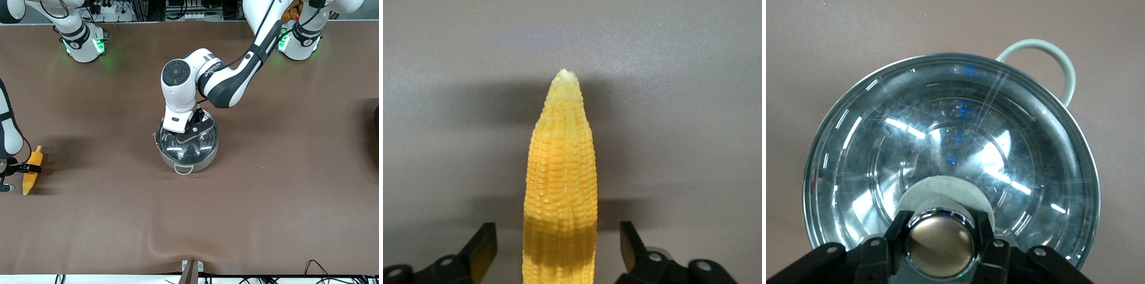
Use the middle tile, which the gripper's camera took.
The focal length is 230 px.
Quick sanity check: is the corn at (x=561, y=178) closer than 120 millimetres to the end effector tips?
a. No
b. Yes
b.
